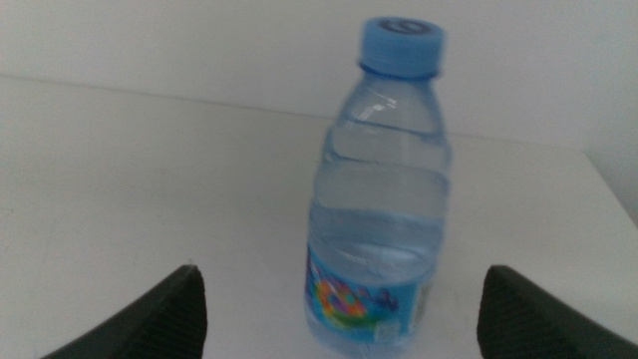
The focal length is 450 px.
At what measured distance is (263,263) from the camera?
299 millimetres

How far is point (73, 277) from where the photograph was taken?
27.0cm

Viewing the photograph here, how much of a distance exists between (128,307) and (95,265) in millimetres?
215

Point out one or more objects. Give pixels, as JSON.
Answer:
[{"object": "bottle", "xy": [379, 199]}]

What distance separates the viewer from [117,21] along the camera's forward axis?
0.481 m

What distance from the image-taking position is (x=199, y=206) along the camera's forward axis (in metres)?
0.344

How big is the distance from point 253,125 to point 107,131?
139mm

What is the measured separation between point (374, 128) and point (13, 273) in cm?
23.3

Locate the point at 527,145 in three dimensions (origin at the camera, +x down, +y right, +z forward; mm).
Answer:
(-36, 222, 482)

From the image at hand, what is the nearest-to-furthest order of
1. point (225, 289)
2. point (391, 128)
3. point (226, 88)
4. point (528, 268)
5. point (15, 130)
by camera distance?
point (391, 128)
point (225, 289)
point (528, 268)
point (15, 130)
point (226, 88)

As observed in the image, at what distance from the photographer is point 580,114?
0.452m

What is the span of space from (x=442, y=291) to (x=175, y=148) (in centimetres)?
26.6

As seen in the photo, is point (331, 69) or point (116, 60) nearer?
point (331, 69)

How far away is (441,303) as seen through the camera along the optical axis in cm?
28.2

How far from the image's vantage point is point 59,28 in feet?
1.629

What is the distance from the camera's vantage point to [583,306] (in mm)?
291

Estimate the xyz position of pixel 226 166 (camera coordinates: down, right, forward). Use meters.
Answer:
(-0.012, -0.082, 0.399)

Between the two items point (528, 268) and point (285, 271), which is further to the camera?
point (528, 268)
